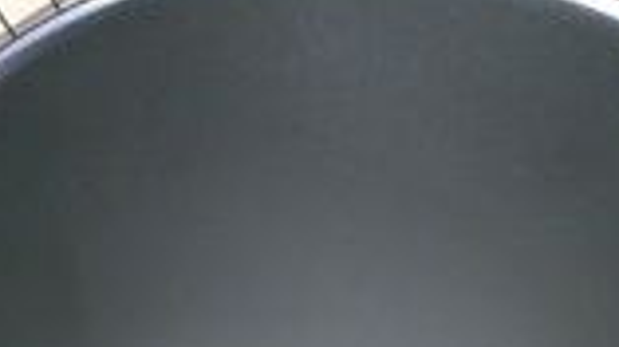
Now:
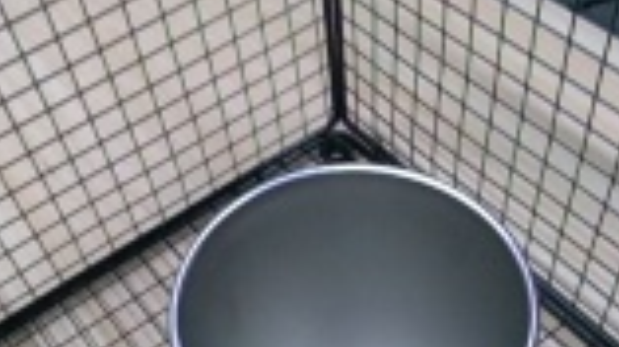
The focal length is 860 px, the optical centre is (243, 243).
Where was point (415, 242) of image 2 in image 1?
[486, 220]
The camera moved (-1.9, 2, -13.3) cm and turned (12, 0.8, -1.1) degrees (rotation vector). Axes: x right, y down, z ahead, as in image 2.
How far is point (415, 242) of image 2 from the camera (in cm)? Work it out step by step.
Match in image 1: (486, 220)
Lens distortion: small
Corrected for the turn = (486, 220) rotated by (-12, -0.8, 1.1) degrees = (476, 406)
Parallax in y = 406 - 242 = 164 px
Pixels from centre = 406 - 243 = 163 px
Depth = (focal length · move down - pixels from centre · move ahead) / parallax = (860 · 2 - 163 · (-13.3)) / 164 = (1720 - (-2167.9)) / 164 = 3887.9 / 164 = 23.7 cm
